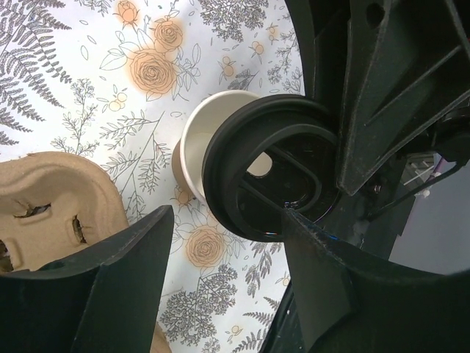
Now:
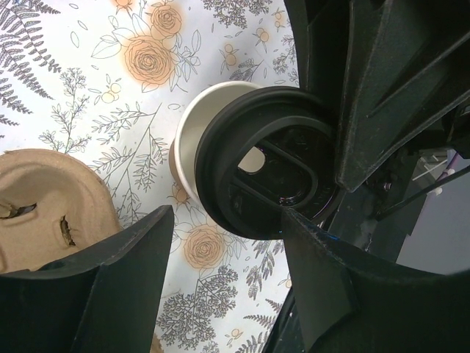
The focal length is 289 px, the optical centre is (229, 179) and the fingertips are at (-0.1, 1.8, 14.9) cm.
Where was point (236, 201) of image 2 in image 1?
[242, 203]
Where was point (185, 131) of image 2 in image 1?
[189, 137]
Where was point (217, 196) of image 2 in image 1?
[224, 199]
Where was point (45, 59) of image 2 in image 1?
[57, 71]
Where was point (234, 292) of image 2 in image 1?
[234, 290]
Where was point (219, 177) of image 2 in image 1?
[227, 180]
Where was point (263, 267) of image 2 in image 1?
[261, 266]
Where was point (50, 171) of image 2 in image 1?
[67, 172]
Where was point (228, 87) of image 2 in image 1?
[228, 95]
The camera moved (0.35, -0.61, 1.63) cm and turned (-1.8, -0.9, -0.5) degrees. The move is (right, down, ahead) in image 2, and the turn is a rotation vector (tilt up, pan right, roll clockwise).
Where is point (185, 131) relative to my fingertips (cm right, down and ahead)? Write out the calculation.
Same point in image 1: (189, 137)
Lens distortion: small
Corrected for the turn = (189, 137) rotated by (1.8, 0.9, 0.5) degrees = (194, 127)
Parallax in x = 194 − 185 = 9 px, too small to triangulate
Depth ≈ 17.0 cm
Right of the camera = (x − centre x) × depth ÷ focal length = (185 − 229) × 17.0 ÷ 289 = -2.6 cm
Down from the camera = (y − centre y) × depth ÷ focal length = (131 − 179) × 17.0 ÷ 289 = -2.8 cm
From the fingertips = (right, down, depth) − fingertips = (-2.6, -2.8, 17.0) − (-0.1, 1.8, 14.9) = (-2.5, -4.6, 2.1) cm
Between the fingers? no
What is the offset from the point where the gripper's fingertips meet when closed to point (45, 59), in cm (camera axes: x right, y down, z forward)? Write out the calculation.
Same point in image 1: (57, 71)
Lens distortion: small
Corrected for the turn = (57, 71) rotated by (1.8, 0.9, 0.5) degrees = (62, 60)
Parallax in x = 62 − 45 = 17 px
Pixels from centre = 62 − 229 = -167 px
Depth = (focal length × move right − pixels from centre × move ahead) ÷ parallax = (289 × 0.35 − (-167) × 1.63) ÷ 17 = (101.15 − (-272.21)) ÷ 17 = 373.36 ÷ 17 = 22.0 cm
Right of the camera ≈ -14.2 cm
Down from the camera ≈ -9.2 cm
From the fingertips = (right, down, depth) − fingertips = (-14.2, -9.2, 22.0) − (-0.1, 1.8, 14.9) = (-14.1, -11.0, 7.1) cm
Between the fingers? no
